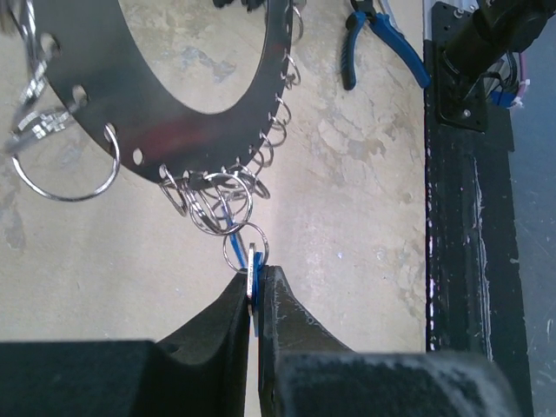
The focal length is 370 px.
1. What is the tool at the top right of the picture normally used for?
It looks like a pair of pliers, which are normally used for gripping, bending or cutting things such as wire.
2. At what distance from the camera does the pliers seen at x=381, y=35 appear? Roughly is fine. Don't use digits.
forty-seven centimetres
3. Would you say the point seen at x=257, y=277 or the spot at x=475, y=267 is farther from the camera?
the spot at x=475, y=267
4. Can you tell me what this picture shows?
A dark gripper holds something blue and silvery beneath a dark, curved plate lined with metal rings, above a pale, mottled surface.
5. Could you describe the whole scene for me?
A black gripper reaches in from the bottom and pinches a small blue and silvery item near a dark, curved plate with metal rings threaded through holes along its edge. The surface underneath is pale beige with mottled patches, and a blue-handled hand tool lies near the top. Along the right side there is a long black rail with a dark device and some wires at its upper end.
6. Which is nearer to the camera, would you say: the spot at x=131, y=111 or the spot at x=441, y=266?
the spot at x=131, y=111
